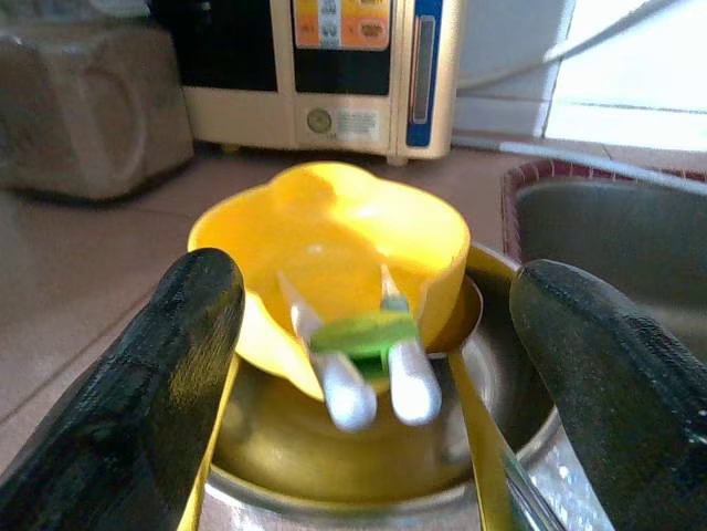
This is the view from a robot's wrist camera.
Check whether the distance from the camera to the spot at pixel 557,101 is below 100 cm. yes
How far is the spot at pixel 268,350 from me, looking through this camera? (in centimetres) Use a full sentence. The distance between the lens and the spot at pixel 268,350 is 14.2 cm.
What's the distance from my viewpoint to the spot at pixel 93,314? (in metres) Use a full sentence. The spot at pixel 93,314 has a depth from the camera of 0.222 m.
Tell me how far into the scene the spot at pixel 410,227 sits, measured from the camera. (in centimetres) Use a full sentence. The z-distance from the camera to the spot at pixel 410,227 is 21.3 cm.
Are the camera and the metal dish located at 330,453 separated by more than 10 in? no
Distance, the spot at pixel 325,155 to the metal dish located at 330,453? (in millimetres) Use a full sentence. The straight-line distance between the spot at pixel 325,155 and the metal dish located at 330,453 is 286 mm.
